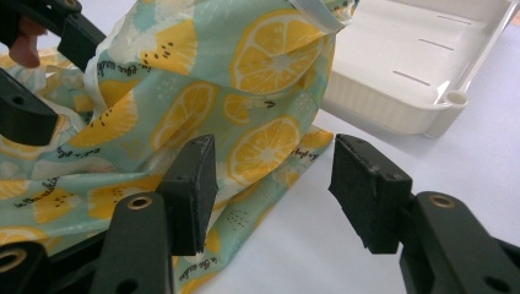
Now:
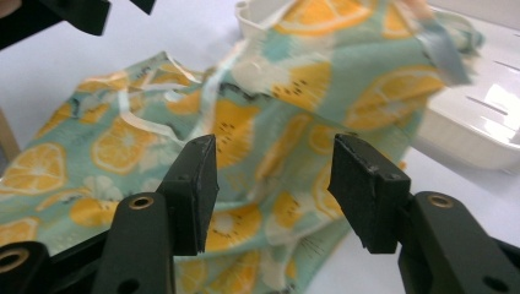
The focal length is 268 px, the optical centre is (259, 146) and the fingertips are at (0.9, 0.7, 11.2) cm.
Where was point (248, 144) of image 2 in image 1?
[133, 114]
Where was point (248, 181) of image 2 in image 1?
[144, 152]
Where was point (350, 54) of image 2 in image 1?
[208, 7]
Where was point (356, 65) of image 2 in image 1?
[217, 18]
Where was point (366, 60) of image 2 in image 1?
[225, 11]
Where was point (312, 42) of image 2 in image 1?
[174, 3]
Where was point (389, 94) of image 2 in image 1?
[267, 47]
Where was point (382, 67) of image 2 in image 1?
[244, 17]
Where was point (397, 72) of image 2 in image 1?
[264, 21]
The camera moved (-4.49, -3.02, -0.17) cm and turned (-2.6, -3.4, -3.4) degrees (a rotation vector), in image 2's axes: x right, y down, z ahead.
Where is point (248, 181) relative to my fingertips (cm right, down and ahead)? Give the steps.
Match in image 1: (144, 152)
Lens distortion: small
With the camera's turn undone = (144, 152) rotated by (2.6, 3.4, 3.4) degrees = (163, 134)
Parallax in x = 163 − 248 = -85 px
Pixels from centre = 163 − 259 = -96 px
Depth = (focal length × move right − pixels from centre × move ahead) ÷ parallax = (268 × (-4.49) − (-96) × (-0.17)) ÷ (-85) = (-1203.32 − 16.32) ÷ (-85) = -1219.64 ÷ (-85) = 14.3 cm
Right of the camera = (x − centre x) × depth ÷ focal length = (248 − 259) × 14.3 ÷ 268 = -0.6 cm
Down from the camera = (y − centre y) × depth ÷ focal length = (181 − 146) × 14.3 ÷ 268 = 1.9 cm
From the fingertips = (right, down, depth) − fingertips = (-0.6, 1.9, 14.3) − (0.9, 0.7, 11.2) = (-1.5, 1.2, 3.1) cm
Would closing now pinch that exact spot? no
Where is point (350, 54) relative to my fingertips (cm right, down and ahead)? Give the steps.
Match in image 1: (208, 7)
Lens distortion: small
With the camera's turn undone = (208, 7) rotated by (2.6, 3.4, 3.4) degrees = (232, -10)
Parallax in x = 232 − 350 = -118 px
Pixels from centre = 232 − 259 = -27 px
Depth = (focal length × move right − pixels from centre × move ahead) ÷ parallax = (268 × (-4.49) − (-27) × (-0.17)) ÷ (-118) = (-1203.32 − 4.59) ÷ (-118) = -1207.91 ÷ (-118) = 10.2 cm
Right of the camera = (x − centre x) × depth ÷ focal length = (350 − 259) × 10.2 ÷ 268 = 3.5 cm
Down from the camera = (y − centre y) × depth ÷ focal length = (54 − 146) × 10.2 ÷ 268 = -3.5 cm
From the fingertips = (right, down, depth) − fingertips = (3.5, -3.5, 10.2) − (0.9, 0.7, 11.2) = (2.6, -4.2, -1.0) cm
Would closing now pinch that exact spot? no
